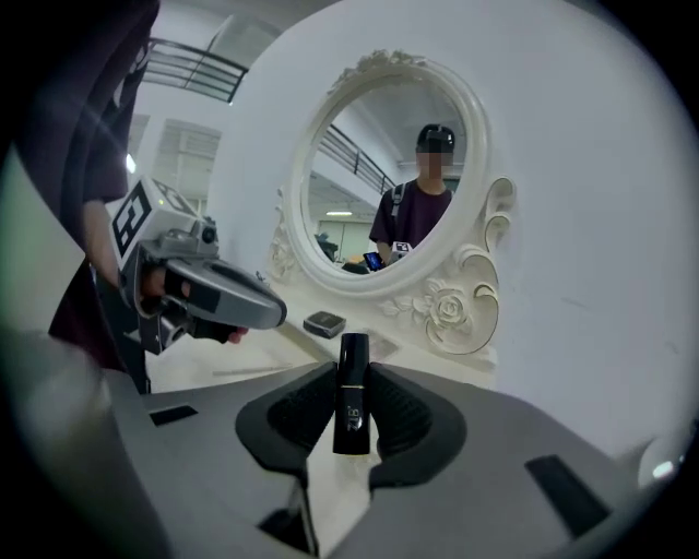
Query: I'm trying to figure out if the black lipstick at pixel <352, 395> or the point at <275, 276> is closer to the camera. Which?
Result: the black lipstick at pixel <352, 395>
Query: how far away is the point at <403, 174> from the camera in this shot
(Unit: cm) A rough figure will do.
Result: 450 cm
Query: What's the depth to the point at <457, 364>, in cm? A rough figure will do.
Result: 25 cm
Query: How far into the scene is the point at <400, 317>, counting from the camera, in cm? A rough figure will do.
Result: 32 cm
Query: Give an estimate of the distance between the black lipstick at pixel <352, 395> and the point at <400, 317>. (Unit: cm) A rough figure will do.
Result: 24 cm
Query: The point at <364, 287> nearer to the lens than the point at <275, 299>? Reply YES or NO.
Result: NO
